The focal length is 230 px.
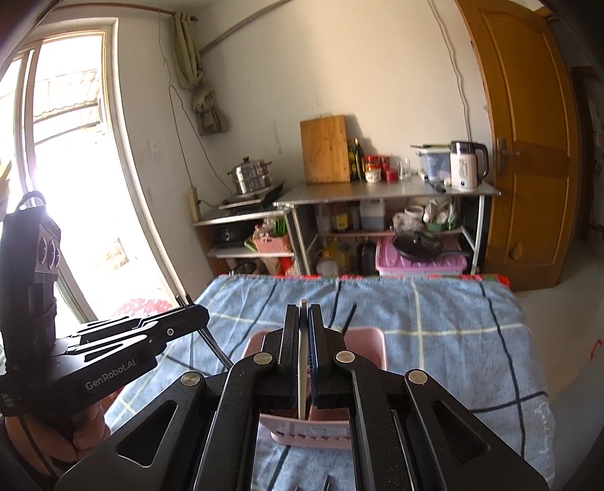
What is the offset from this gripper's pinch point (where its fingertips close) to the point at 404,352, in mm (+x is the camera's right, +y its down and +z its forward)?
(168, 124, 197)

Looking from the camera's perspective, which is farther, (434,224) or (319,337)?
(434,224)

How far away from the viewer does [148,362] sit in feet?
0.311

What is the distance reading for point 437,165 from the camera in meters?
1.052

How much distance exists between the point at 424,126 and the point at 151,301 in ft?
8.945

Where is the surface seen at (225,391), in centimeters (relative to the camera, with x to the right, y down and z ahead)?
(-2.4, 4.3, 6.1)

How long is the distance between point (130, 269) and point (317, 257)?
10.142ft

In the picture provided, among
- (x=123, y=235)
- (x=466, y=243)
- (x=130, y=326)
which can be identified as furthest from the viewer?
(x=123, y=235)

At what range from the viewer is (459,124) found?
40.54 inches

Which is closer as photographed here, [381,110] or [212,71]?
[381,110]

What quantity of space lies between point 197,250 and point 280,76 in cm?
136.1

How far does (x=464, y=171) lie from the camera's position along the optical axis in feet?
2.709

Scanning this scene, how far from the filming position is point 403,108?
112.5cm

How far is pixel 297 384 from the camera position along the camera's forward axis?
72 millimetres

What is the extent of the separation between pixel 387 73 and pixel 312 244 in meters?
1.232

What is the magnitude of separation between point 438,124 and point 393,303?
1304 millimetres

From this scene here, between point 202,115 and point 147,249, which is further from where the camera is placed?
point 202,115

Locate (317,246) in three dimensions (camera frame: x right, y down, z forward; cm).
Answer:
(11.6, -5.2, 157.6)

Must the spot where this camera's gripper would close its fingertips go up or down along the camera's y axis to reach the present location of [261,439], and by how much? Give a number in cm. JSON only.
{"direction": "down", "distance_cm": 22.1}

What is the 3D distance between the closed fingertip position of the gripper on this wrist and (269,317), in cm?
37.2

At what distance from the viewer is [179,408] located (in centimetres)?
5.1

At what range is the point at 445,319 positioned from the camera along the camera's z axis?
0.356 meters

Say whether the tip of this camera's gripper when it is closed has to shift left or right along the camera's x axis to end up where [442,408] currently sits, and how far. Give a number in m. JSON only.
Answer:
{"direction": "right", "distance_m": 0.043}

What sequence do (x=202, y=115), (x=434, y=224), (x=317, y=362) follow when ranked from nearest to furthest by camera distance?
(x=317, y=362), (x=434, y=224), (x=202, y=115)

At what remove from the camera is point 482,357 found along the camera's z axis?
25.8cm

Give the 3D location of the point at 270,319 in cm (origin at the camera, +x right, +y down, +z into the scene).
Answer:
(-6.3, 13.8, 47.3)

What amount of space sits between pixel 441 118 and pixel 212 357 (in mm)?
1620
